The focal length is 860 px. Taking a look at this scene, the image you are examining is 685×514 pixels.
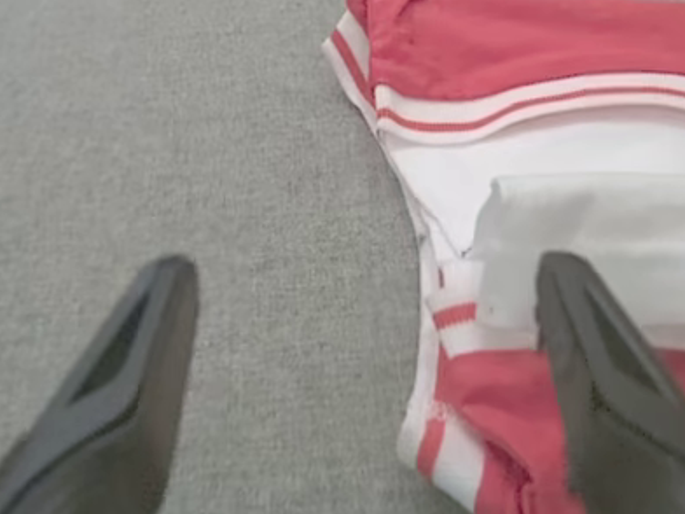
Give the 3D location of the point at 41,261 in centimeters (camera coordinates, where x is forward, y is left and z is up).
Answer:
(21.3, 7.4, -0.1)

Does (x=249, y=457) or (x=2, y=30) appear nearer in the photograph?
(x=249, y=457)

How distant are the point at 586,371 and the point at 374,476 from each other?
8.6 centimetres

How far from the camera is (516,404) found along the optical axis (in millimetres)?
163

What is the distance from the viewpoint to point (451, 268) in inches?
7.50

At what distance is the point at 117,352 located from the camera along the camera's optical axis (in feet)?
0.29

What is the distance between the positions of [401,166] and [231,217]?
1.83 inches

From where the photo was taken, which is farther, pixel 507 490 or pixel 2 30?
pixel 2 30

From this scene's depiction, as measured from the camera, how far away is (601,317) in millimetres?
94

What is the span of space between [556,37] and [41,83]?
16.7 centimetres

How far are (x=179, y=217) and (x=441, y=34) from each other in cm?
9.6

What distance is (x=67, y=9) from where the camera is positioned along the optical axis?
33.6 centimetres

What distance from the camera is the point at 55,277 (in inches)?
8.21

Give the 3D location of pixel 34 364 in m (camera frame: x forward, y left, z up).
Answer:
(0.188, 0.067, -0.023)

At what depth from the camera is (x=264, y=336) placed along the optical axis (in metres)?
0.19

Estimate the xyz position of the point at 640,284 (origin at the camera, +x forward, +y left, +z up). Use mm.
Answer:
(174, -61, -5)

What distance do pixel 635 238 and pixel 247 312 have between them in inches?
3.44

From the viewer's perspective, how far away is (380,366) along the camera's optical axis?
0.607ft

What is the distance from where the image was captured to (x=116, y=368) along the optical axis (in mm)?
88

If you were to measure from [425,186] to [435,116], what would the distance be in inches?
1.12
